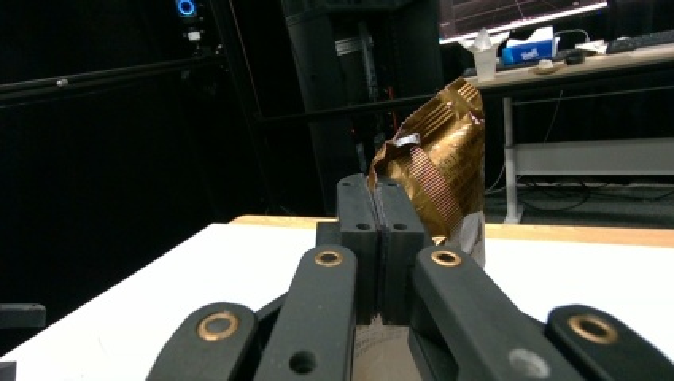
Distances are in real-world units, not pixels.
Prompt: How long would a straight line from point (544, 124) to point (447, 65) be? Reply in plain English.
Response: Roughly 0.61 meters in a straight line.

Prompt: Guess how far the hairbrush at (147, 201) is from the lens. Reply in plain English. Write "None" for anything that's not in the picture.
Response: None

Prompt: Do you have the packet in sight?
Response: Yes

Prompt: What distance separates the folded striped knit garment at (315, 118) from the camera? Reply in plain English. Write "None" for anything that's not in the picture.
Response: None

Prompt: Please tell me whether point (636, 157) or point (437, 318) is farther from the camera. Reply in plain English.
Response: Point (636, 157) is the farther one.

